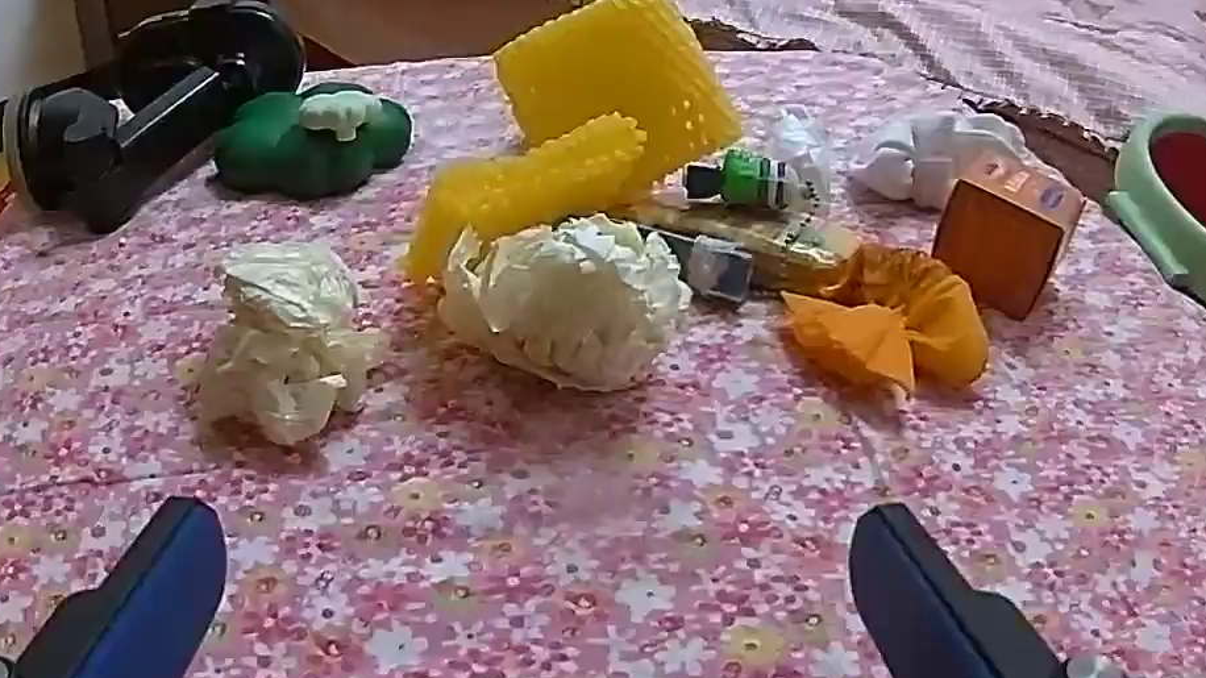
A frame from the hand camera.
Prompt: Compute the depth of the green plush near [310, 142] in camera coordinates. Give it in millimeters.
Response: Roughly 346 millimeters

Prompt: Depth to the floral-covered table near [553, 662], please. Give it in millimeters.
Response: Roughly 170 millimeters

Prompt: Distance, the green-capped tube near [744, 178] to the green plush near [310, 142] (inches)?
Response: Roughly 7.4 inches

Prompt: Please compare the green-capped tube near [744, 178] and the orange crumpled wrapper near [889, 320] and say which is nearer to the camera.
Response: The orange crumpled wrapper

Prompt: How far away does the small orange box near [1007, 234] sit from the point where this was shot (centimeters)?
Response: Roughly 26.9 centimeters

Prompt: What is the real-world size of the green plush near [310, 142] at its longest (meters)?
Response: Roughly 0.093 meters

